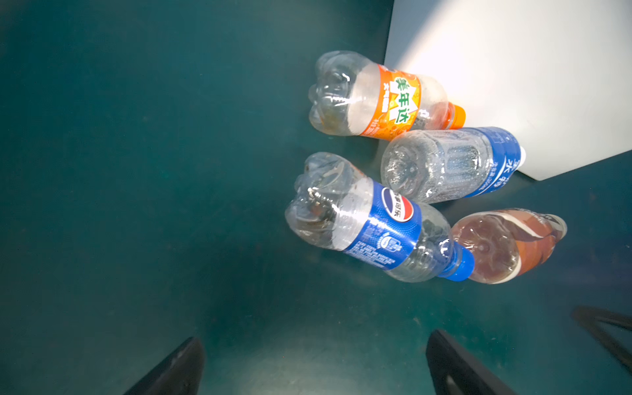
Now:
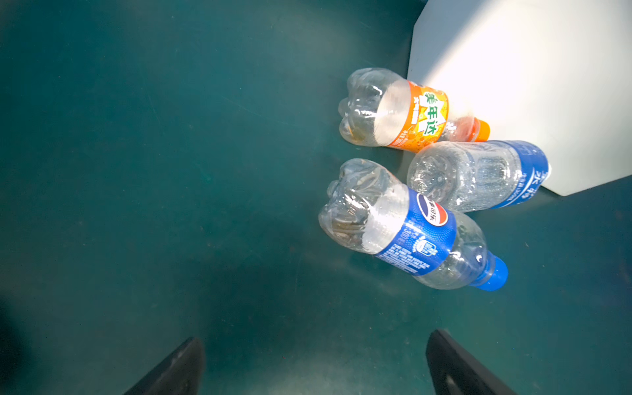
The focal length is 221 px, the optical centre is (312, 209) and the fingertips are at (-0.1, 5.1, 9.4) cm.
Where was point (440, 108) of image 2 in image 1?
[412, 95]
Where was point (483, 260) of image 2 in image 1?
[449, 252]
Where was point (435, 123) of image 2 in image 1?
[407, 111]
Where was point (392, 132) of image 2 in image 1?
[363, 121]
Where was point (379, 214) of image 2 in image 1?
[342, 211]
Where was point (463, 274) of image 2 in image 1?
[429, 267]
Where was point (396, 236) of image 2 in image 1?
[359, 233]
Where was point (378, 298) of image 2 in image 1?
[348, 292]
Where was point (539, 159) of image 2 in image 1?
[511, 147]
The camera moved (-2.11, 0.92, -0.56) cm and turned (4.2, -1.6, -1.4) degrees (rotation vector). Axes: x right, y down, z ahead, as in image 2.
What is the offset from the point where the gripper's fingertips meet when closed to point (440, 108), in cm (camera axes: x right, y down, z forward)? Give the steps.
Same point in image 1: (412, 95)
Lens distortion: small
With the camera's turn undone = (412, 95) rotated by (-4.2, 1.6, 1.4) degrees = (419, 116)
Disparity in x = 419 - 440 = -21 px
Pixels from centre = 419 - 312 = 107 px
Depth = (focal length × move right - pixels from centre × move ahead) / disparity = (221 × (-2.11) - 107 × (-0.56)) / (-21) = (-466.31 - (-59.92)) / (-21) = -406.39 / (-21) = 19.4 cm
Right of the camera ≈ 11.3 cm
Down from the camera ≈ -8.3 cm
From the fingertips = (right, down, depth) - fingertips = (11.3, -8.3, 19.4) - (-0.1, 5.1, 9.4) = (11.4, -13.4, 10.0) cm
If I closed now, would that point be between the fingertips? no
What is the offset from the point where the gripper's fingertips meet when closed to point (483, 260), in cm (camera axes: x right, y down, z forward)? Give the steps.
Same point in image 1: (449, 252)
Lens distortion: small
With the camera's turn undone = (449, 252) rotated by (-4.2, 1.6, 1.4) degrees = (459, 274)
Disparity in x = 459 - 483 = -24 px
Pixels from centre = 459 - 312 = 147 px
Depth = (focal length × move right - pixels from centre × move ahead) / disparity = (221 × (-2.11) - 147 × (-0.56)) / (-24) = (-466.31 - (-82.32)) / (-24) = -383.99 / (-24) = 16.0 cm
Right of the camera ≈ 12.4 cm
Down from the camera ≈ 3.4 cm
From the fingertips = (right, down, depth) - fingertips = (12.4, 3.4, 16.0) - (-0.1, 5.1, 9.4) = (12.5, -1.7, 6.6) cm
If I closed now, would that point be between the fingertips? no
